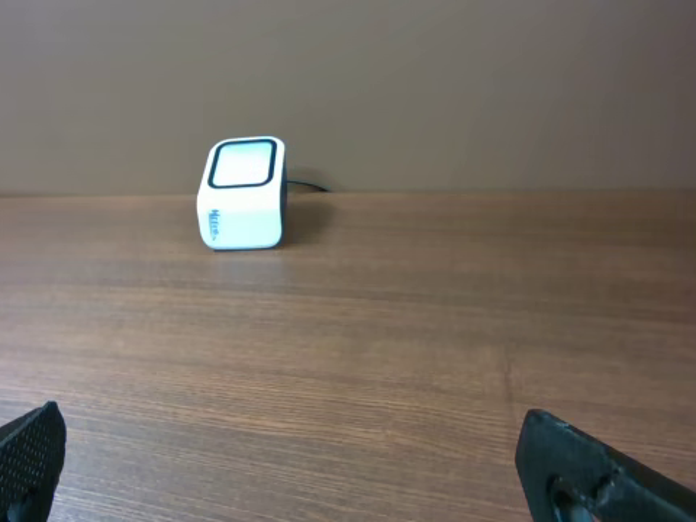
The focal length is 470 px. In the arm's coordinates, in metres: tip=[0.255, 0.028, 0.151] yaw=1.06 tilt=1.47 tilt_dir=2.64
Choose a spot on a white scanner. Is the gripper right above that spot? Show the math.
White scanner: pixel (242, 187)
Where the gripper would land: below the image
Offset right in the image ≈ -0.062 m
Offset up in the image ≈ 0.402 m
Image right, in the arm's axes = (cos(yaw), sin(yaw)) = (cos(1.06), sin(1.06)) = (0.489, 0.872)
Image up, in the arm's axes = (-sin(yaw), cos(yaw)) = (-0.872, 0.489)
Move = offset right × image right + offset up × image up = -0.062 × (0.489, 0.872) + 0.402 × (-0.872, 0.489) = (-0.381, 0.143) m
Goal = tip + move = (0.255, 0.028) + (-0.381, 0.143) = (-0.126, 0.171) m
Distance to move = √((-0.381)² + 0.143²) = 0.407 m
Lined up (within 0.02 m)? 0.407 ≥ 0.02, so no
